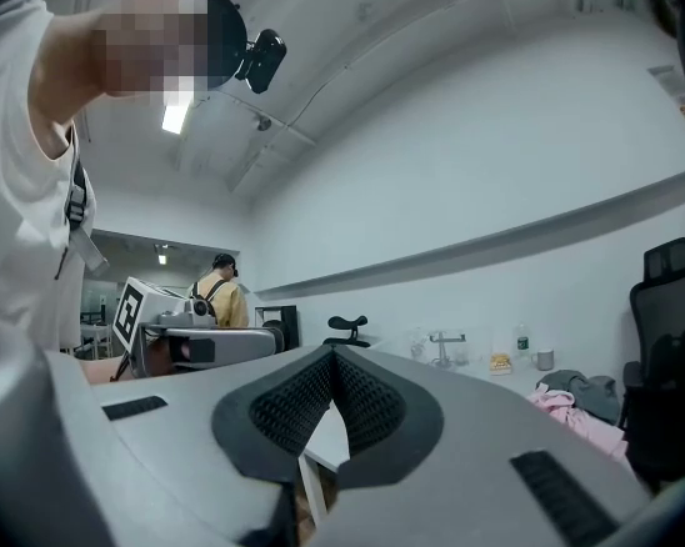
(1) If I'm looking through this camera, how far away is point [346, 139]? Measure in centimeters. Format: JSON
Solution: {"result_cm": 162}
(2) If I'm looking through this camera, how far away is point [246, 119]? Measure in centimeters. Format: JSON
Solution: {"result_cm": 161}
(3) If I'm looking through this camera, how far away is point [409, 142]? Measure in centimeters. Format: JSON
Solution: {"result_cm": 120}
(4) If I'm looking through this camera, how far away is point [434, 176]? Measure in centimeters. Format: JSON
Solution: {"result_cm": 109}
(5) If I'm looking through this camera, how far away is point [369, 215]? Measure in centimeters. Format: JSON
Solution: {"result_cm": 143}
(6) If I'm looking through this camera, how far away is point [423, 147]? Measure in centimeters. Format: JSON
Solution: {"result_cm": 113}
